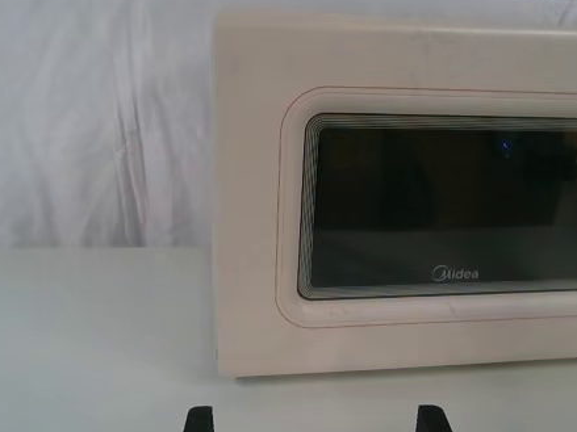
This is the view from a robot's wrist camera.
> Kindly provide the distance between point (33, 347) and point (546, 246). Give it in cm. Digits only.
41.1
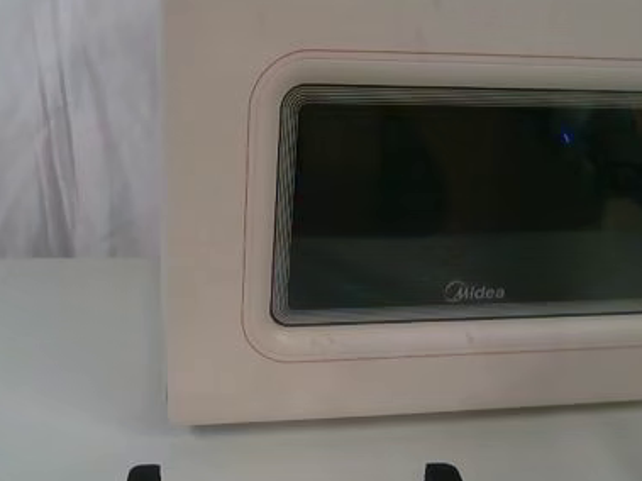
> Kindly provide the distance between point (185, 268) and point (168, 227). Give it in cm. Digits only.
2.3
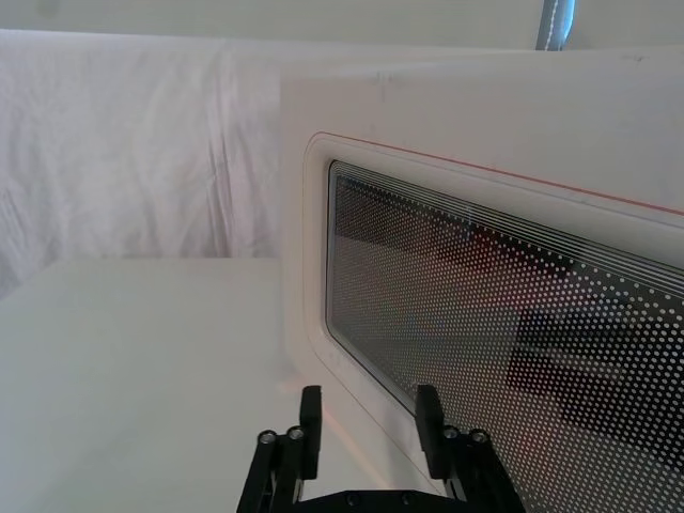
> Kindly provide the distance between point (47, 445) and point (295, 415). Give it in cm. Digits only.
18.0
